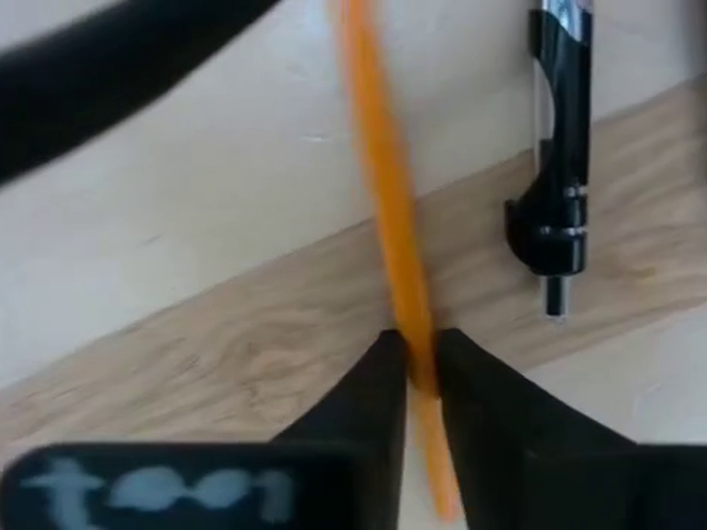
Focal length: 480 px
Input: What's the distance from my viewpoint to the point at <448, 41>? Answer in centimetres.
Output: 7.8 centimetres
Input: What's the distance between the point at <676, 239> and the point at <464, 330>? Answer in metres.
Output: 0.040 metres
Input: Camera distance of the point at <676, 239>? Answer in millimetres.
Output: 79 millimetres
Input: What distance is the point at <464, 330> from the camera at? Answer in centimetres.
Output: 8.7 centimetres
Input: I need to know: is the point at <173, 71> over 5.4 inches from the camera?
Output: no
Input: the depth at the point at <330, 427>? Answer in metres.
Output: 0.063 metres
